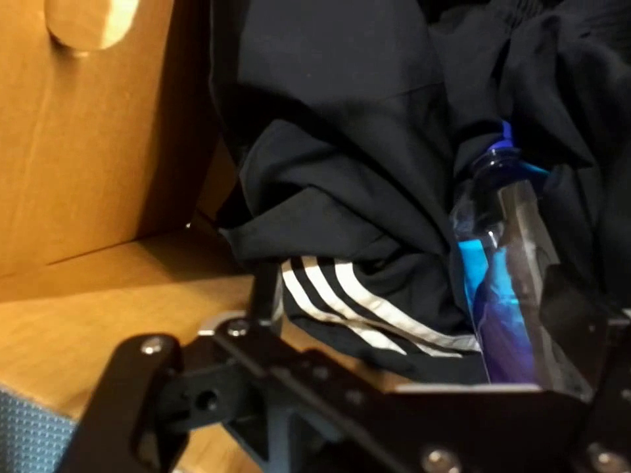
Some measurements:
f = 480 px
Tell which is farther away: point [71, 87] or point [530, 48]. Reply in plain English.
Point [530, 48] sits farther back.

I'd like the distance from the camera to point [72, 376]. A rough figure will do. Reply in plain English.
Estimated at 0.17 m.

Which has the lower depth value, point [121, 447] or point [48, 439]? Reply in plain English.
That would be point [121, 447].

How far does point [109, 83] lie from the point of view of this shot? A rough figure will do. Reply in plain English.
The camera is 0.23 m from point [109, 83].

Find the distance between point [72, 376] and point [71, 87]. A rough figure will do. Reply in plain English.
Just about 0.12 m.

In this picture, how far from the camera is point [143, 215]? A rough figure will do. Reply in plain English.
Maybe 0.32 m.

